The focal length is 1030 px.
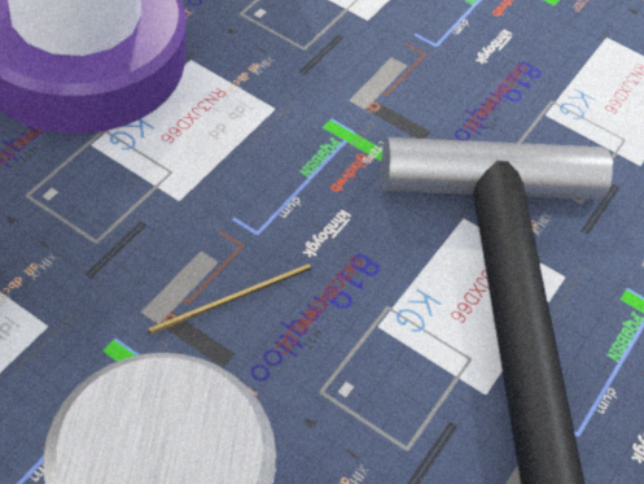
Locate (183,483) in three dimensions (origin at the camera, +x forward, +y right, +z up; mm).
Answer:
(284, -38, -67)

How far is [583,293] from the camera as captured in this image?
0.493 m

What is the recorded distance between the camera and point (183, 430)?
0.293 m

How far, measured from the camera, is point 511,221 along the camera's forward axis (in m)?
0.481

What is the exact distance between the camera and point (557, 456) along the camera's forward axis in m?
0.411

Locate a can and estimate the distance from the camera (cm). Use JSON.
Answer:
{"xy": [160, 470], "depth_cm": 28.5}

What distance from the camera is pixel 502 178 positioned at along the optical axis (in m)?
0.496

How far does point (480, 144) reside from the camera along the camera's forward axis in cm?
50.8

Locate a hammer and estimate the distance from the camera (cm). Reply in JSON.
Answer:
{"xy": [521, 314], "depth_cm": 45.1}

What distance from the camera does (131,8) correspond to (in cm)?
50.1

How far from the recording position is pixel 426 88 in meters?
0.564

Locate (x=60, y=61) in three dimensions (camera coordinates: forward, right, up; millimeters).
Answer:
(496, -127, 88)
